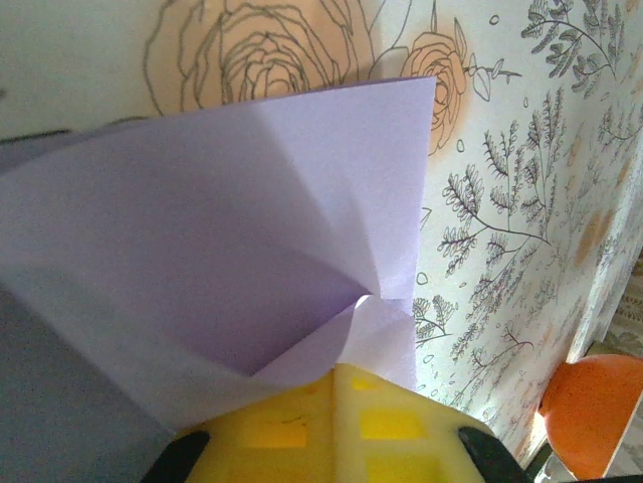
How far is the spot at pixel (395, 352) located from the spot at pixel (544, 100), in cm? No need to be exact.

10 cm

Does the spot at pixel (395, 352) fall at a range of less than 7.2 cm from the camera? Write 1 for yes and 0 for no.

0

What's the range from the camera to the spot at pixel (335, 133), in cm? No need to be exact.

7 cm

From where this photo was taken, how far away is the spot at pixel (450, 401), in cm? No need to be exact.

16 cm

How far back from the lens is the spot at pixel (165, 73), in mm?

47 mm

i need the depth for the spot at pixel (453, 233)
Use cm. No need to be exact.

11 cm

